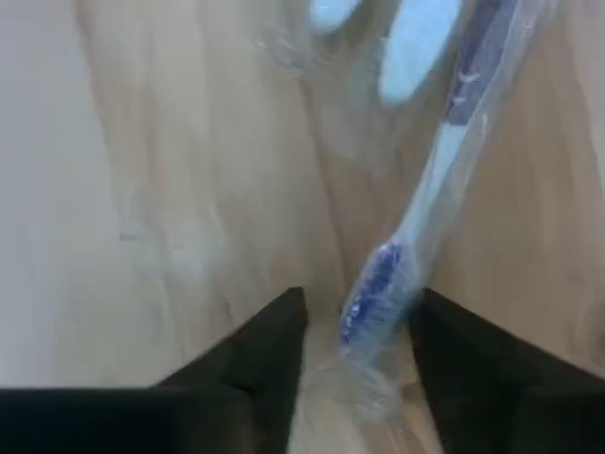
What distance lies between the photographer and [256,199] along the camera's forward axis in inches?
4.20

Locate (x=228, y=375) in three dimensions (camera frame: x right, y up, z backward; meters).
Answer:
(-0.011, -0.022, -0.061)

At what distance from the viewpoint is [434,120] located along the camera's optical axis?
4.15 inches

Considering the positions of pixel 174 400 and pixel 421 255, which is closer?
pixel 174 400

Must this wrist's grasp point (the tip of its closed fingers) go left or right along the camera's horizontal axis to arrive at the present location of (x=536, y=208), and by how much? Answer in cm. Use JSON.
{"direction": "right", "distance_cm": 4.8}

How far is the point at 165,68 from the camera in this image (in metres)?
0.110

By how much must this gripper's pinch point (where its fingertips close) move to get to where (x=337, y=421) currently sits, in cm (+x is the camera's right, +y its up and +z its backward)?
(-0.6, -3.3, -0.1)

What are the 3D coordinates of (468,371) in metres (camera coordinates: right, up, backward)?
(0.029, -0.026, -0.070)

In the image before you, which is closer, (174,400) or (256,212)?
(174,400)

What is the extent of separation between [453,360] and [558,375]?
20 millimetres

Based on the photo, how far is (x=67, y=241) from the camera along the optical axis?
10.9 cm

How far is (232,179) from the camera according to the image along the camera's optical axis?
107 millimetres

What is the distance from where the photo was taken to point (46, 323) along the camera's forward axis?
0.359ft

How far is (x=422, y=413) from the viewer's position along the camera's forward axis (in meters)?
0.110

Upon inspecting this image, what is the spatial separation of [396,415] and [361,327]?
0.029 meters

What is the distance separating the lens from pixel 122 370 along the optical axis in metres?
0.110

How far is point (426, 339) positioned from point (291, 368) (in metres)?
0.030

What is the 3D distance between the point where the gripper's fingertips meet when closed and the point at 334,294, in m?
0.008

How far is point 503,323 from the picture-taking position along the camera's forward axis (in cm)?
11.0

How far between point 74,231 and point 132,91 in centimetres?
4.0

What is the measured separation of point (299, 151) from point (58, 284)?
0.072 meters

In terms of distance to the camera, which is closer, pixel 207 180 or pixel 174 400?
pixel 174 400

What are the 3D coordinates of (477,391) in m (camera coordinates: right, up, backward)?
(0.030, -0.028, -0.068)

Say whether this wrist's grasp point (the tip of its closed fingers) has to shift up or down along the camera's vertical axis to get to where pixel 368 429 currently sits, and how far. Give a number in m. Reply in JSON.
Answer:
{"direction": "down", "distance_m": 0.035}

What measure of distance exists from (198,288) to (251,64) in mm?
60
